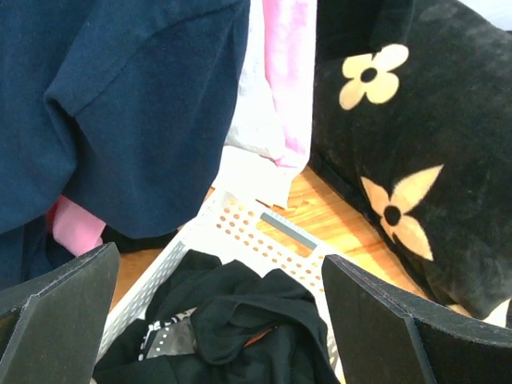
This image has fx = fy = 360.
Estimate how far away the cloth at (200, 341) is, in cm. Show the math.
Real span: about 19.8 cm
Edge pixels: (115, 341), (325, 341)
Span in the image = 325 - 115 = 210 px
Distance = focal length * real span / span in the image = 360 * 19.8 / 210 = 33.9 cm
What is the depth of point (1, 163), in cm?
19.7
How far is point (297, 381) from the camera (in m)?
0.307
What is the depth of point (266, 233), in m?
0.473
